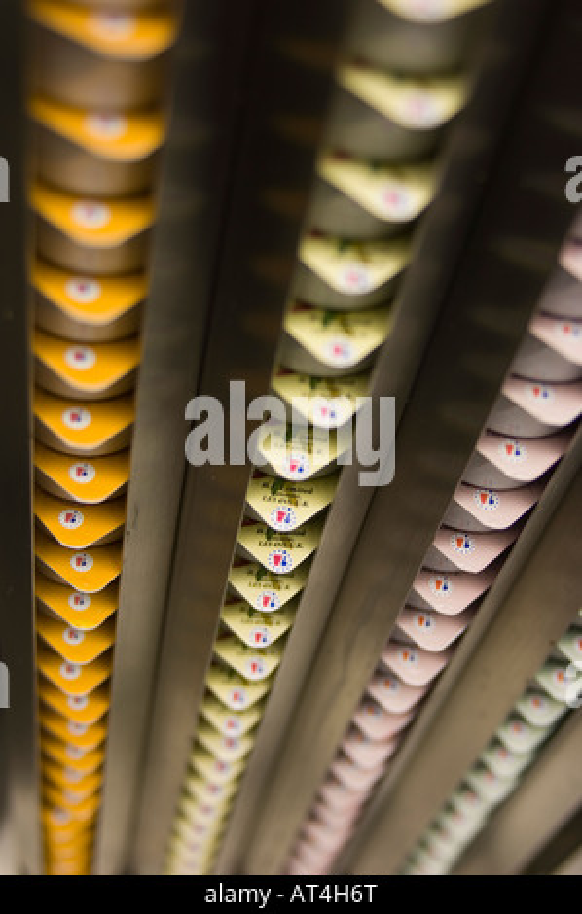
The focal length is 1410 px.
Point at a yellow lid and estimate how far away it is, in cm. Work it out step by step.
Position in the image: (104, 129)
Edges: (30, 113), (162, 140)
Span in the image = √((162 - 30)² + (140 - 113)²) = 135 px
Real span ≈ 6.7 cm
Distance = focal length · real span / span in the image = 1410 · 6.7 / 135 = 70.0 cm
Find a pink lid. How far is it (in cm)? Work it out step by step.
Position in the image: (512, 459)
Edges: (464, 473), (569, 442)
Span in the image = √((569 - 464)² + (473 - 442)²) = 109 px
Real span ≈ 7.3 cm
Distance = focal length · real span / span in the image = 1410 · 7.3 / 109 = 94.4 cm
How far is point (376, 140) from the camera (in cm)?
72.5
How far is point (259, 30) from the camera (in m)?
0.661
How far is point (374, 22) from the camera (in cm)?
68.1
